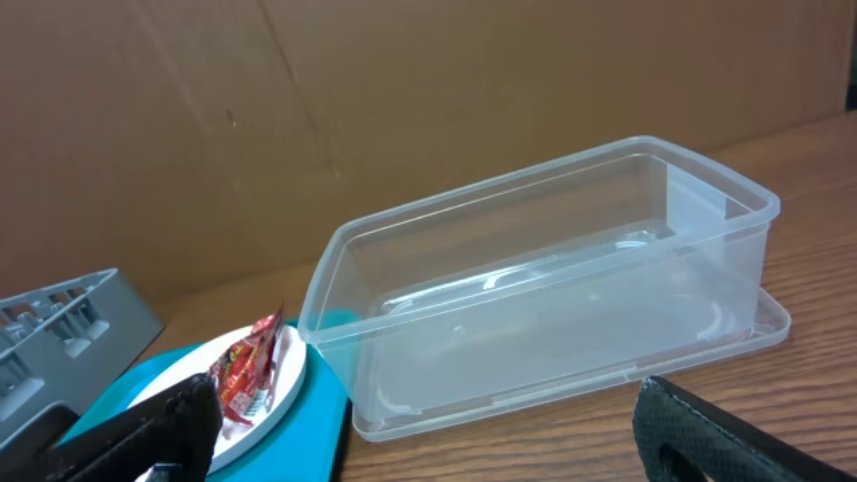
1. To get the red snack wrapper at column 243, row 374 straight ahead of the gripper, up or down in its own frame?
Down.
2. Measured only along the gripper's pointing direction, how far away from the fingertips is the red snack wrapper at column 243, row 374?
Approx. 22.4 cm.
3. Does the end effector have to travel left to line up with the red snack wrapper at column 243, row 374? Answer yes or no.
Yes.
